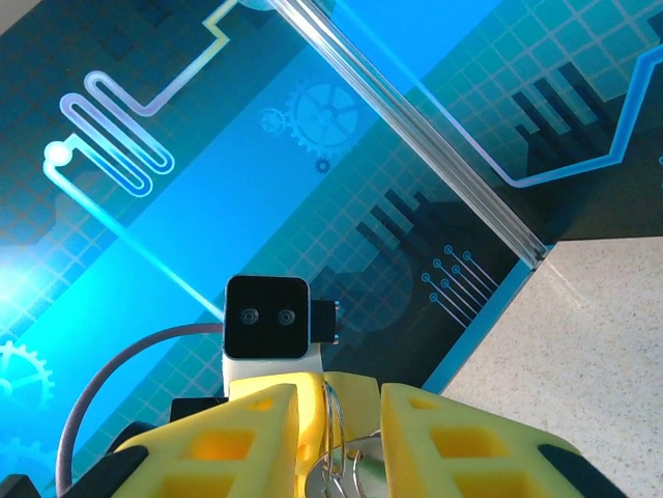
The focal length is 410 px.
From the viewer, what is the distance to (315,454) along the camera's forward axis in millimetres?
108

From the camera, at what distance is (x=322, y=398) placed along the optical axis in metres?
0.108

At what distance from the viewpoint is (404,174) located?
2.618 feet

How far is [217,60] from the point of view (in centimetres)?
71.9

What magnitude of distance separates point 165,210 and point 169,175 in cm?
6.0

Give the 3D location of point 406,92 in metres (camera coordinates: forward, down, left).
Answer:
(0.755, -0.299, -0.138)

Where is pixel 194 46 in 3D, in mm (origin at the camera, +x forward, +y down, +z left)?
(709, -365, 245)

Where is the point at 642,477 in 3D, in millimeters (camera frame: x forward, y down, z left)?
(386, 215, -297)

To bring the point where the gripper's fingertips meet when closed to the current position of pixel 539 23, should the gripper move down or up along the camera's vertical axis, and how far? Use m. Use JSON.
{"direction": "up", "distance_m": 0.305}

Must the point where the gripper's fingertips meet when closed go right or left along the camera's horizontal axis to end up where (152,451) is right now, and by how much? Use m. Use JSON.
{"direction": "left", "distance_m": 0.030}

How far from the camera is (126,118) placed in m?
0.683

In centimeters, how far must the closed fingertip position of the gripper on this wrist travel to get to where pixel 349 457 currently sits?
2.5

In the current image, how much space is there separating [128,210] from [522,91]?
2.109 ft

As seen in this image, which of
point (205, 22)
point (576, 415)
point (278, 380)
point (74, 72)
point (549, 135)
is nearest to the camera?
point (278, 380)

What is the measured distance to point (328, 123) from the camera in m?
0.767

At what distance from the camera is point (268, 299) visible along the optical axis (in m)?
0.203

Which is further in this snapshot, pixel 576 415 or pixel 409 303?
pixel 409 303

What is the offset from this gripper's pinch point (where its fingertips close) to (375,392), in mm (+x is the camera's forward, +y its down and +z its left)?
(38, 10, -12)

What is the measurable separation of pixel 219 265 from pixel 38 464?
16.83 inches

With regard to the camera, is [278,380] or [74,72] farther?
[74,72]

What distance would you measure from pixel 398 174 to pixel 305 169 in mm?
184

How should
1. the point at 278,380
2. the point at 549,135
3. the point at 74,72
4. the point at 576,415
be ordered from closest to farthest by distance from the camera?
1. the point at 278,380
2. the point at 576,415
3. the point at 549,135
4. the point at 74,72

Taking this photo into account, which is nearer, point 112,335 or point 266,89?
point 112,335

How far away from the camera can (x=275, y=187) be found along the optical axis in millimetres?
744

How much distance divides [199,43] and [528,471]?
2.665 ft

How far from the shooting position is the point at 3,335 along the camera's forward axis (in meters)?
0.641

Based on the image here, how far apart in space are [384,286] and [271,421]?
2.375ft
